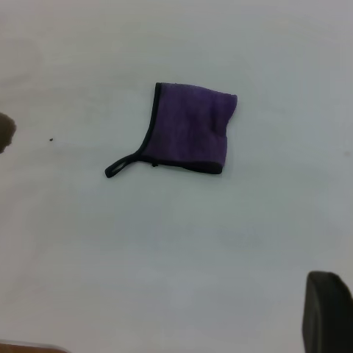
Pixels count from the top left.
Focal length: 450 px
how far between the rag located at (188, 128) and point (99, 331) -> I'd say 26.5 centimetres.
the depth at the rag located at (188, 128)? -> 57.7 centimetres, roughly.
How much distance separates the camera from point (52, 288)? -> About 48.9 centimetres.
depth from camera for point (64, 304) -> Close to 48.0 centimetres.
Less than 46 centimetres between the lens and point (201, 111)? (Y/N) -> N
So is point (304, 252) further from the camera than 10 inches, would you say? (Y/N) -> Y
